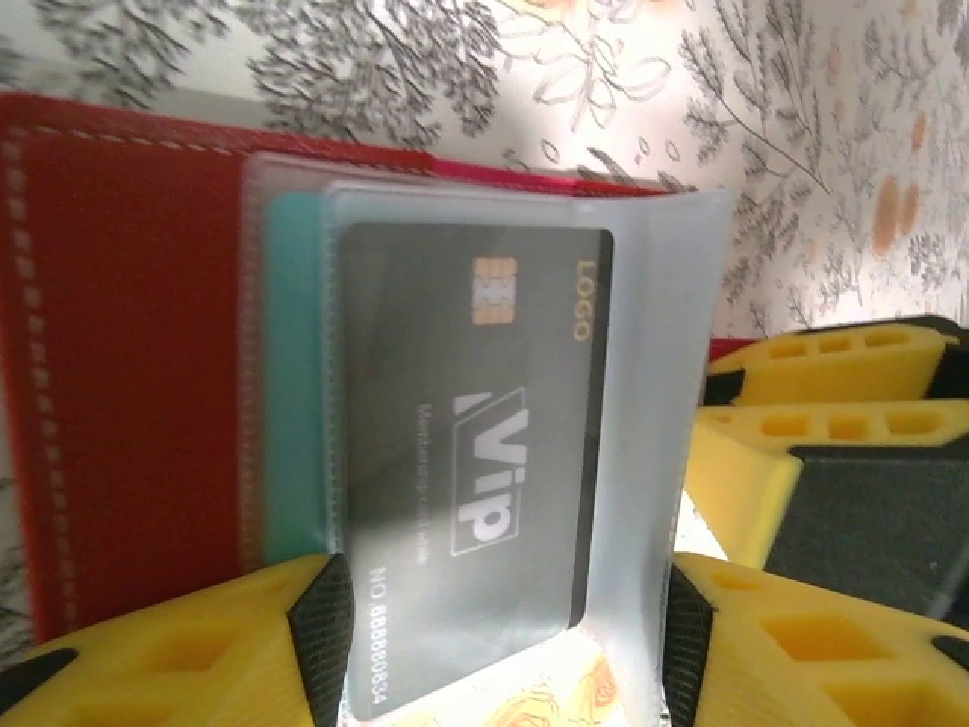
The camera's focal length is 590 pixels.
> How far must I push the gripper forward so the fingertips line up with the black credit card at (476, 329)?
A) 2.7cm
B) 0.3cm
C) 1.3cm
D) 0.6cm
A) 2.7cm
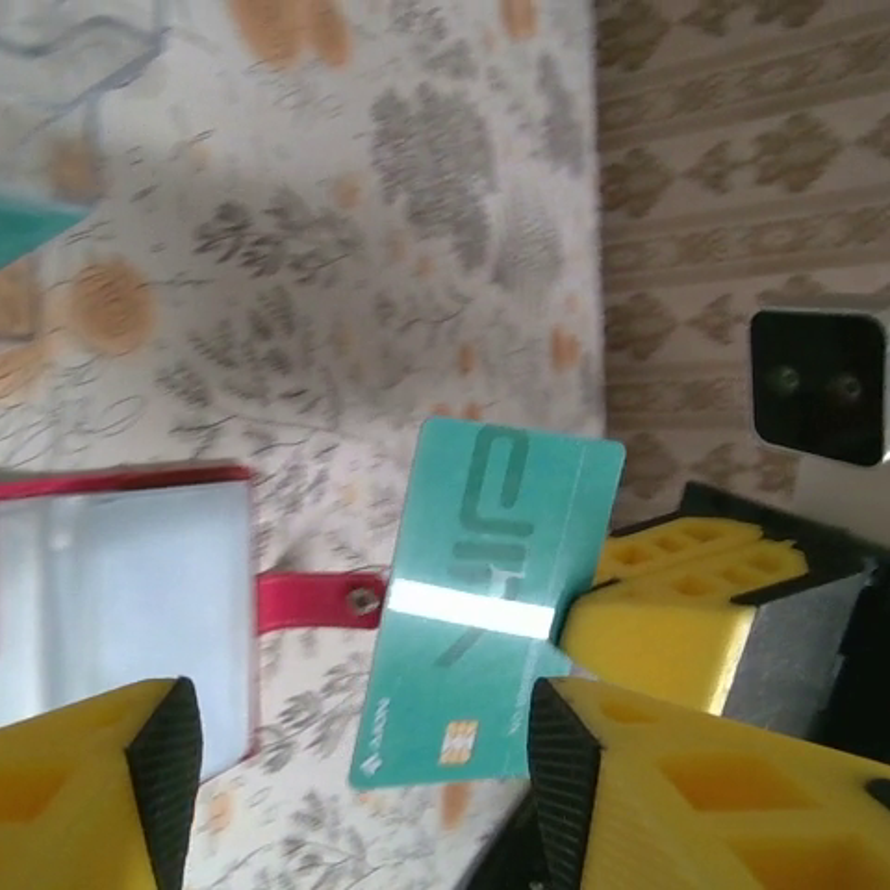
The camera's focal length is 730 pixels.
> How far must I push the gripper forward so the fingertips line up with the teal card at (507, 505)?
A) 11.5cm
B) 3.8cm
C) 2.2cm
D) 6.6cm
D) 6.6cm
